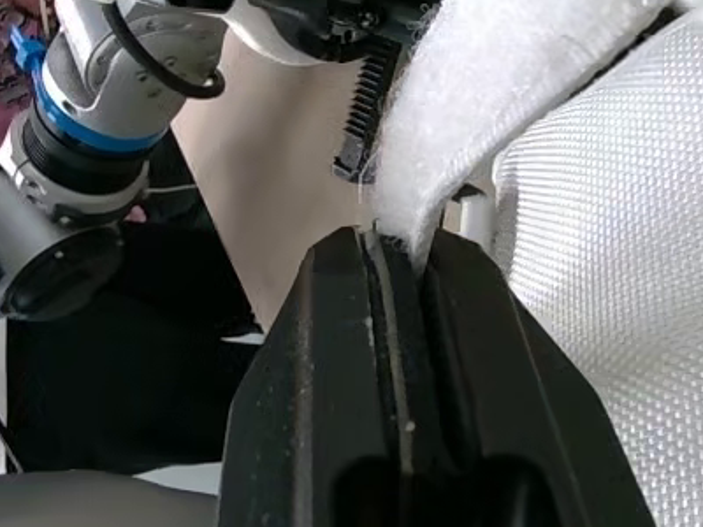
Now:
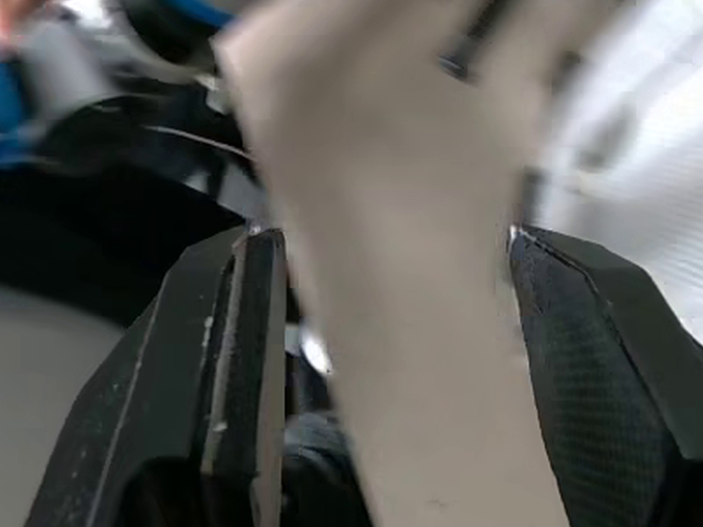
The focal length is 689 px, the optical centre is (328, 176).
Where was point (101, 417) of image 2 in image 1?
on the gripper
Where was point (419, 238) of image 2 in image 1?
hidden
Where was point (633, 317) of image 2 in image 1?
on the gripper
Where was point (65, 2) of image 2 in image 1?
out of view
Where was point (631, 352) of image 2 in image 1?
on the gripper
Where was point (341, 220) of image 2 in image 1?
hidden
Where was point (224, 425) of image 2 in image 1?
on the gripper
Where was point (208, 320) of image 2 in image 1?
on the gripper
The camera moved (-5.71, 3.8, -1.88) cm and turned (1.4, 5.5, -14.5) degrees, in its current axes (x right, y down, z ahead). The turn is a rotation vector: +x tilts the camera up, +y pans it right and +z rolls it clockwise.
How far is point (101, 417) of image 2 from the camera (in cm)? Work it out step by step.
Match in image 1: it moves with the camera, so can't triangulate
Depth ≈ 6.2 cm
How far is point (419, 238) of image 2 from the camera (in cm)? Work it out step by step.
Match in image 1: hidden, so can't triangulate
Depth ≈ 26.5 cm
